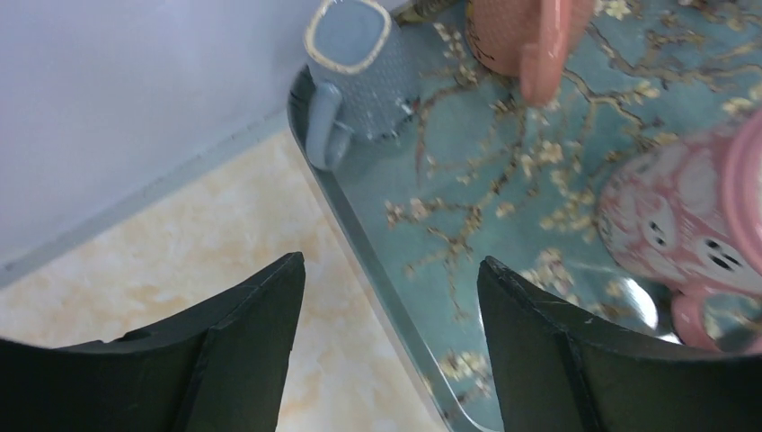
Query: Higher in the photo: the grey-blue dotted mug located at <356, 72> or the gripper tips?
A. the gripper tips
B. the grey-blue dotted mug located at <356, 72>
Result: B. the grey-blue dotted mug located at <356, 72>
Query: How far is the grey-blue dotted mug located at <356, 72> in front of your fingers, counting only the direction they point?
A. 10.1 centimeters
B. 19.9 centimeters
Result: A. 10.1 centimeters
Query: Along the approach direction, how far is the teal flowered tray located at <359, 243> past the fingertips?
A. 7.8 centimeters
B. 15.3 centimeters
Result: A. 7.8 centimeters
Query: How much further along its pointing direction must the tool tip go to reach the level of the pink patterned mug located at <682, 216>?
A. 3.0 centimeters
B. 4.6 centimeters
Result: A. 3.0 centimeters
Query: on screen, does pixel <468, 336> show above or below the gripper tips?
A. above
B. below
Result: B. below
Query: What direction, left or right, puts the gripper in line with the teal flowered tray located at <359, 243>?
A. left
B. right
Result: A. left
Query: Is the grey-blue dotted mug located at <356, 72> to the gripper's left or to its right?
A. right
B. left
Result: B. left
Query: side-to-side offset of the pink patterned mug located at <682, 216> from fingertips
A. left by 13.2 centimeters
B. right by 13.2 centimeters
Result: B. right by 13.2 centimeters
